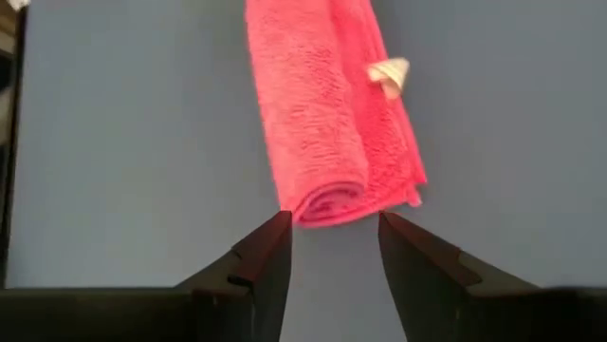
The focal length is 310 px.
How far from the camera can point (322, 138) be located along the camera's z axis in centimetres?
13.3

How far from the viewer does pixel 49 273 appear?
0.784 ft

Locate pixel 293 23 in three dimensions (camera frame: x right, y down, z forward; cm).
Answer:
(-0.5, -7.4, 15.1)

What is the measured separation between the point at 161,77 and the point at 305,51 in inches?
5.79

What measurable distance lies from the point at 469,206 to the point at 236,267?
122 mm

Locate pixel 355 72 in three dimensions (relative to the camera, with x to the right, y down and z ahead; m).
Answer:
(0.027, -0.053, 0.162)

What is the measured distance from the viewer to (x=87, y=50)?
0.28 metres

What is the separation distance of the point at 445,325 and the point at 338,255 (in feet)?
0.33

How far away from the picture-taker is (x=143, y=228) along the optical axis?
215mm

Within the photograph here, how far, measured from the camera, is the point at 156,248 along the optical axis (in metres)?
0.21

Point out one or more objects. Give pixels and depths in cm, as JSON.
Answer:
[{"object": "small pale tag", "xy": [389, 73], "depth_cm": 15.7}]

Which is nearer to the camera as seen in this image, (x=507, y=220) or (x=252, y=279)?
(x=252, y=279)

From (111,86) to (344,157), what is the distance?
0.763 ft

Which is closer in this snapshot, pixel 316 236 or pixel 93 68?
pixel 316 236

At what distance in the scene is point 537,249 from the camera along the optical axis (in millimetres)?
131

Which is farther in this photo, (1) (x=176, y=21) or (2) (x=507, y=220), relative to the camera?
(1) (x=176, y=21)

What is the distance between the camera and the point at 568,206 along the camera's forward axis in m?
0.13

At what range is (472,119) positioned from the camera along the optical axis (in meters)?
0.15
